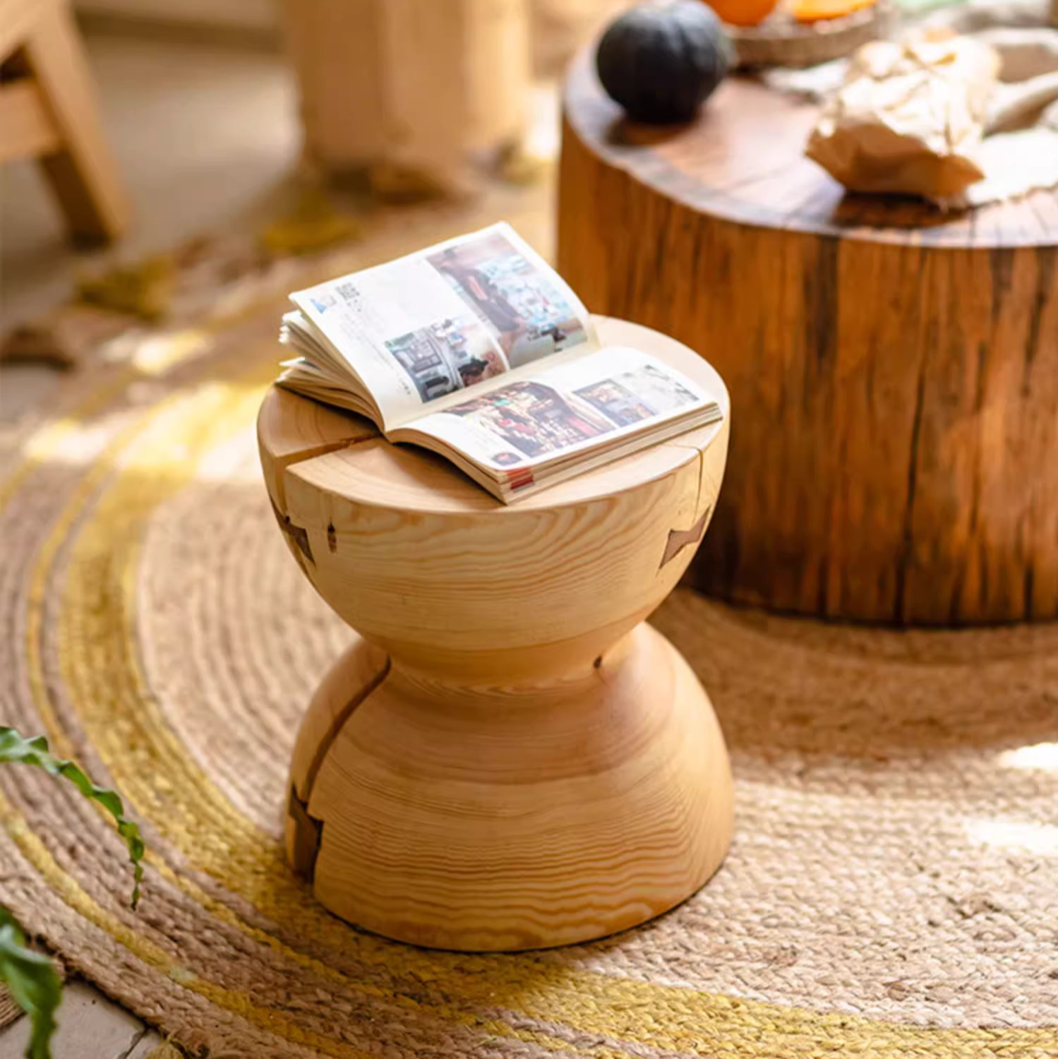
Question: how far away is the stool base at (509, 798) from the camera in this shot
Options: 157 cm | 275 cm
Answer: 157 cm

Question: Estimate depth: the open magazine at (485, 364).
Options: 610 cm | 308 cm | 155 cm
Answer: 155 cm

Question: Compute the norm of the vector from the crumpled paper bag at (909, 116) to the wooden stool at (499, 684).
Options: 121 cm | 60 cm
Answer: 60 cm

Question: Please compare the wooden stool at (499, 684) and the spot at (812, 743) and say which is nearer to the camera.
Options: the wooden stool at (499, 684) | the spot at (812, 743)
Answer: the wooden stool at (499, 684)

